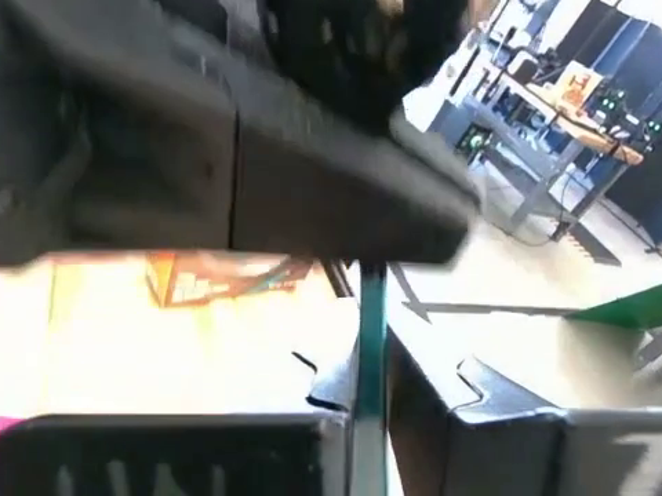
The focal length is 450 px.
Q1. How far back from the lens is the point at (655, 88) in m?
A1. 4.04 m

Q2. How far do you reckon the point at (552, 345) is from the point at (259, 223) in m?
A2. 2.74 m

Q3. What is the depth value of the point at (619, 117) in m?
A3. 3.10 m

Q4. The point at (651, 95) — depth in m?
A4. 4.07 m

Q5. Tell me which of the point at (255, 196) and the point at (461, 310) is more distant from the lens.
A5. The point at (461, 310)

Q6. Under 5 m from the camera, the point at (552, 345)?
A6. Yes

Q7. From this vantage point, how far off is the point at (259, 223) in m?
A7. 0.07 m

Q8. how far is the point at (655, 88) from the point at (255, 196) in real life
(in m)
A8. 5.17 m

